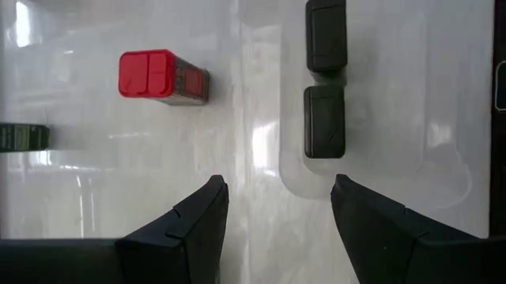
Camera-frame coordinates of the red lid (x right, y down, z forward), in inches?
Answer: (-3.8, -2.8, 8.9)
